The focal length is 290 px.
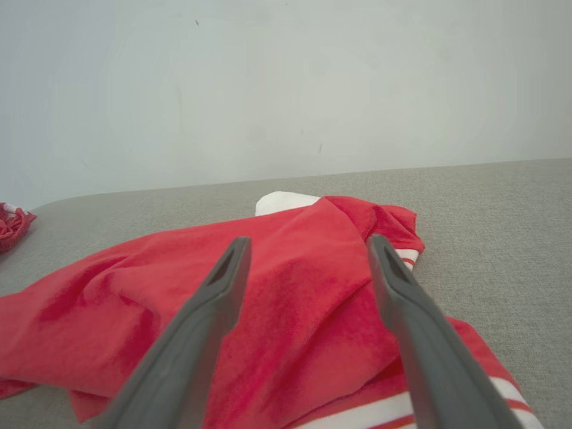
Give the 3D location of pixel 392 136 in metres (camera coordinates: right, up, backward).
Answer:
(0.205, 0.150, -0.548)

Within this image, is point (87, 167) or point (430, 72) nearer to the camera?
point (430, 72)

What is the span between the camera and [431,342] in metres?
0.063

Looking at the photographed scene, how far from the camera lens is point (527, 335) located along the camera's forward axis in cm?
15.5

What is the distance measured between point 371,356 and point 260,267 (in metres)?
0.076

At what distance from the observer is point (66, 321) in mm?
192

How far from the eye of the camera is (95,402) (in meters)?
0.177

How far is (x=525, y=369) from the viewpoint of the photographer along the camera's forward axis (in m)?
0.140

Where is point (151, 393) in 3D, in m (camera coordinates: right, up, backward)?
(-0.026, -0.035, -0.057)

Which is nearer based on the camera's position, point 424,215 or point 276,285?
point 276,285

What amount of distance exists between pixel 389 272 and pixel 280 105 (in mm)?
545

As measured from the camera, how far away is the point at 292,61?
21.27 inches

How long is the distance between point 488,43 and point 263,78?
0.385 metres

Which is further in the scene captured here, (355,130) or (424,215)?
(355,130)

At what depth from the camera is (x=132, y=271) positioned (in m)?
0.198

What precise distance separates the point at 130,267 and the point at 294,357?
0.441 ft

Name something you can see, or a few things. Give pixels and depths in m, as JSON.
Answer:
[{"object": "garment", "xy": [86, 310], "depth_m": 0.197}]

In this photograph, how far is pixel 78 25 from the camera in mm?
612
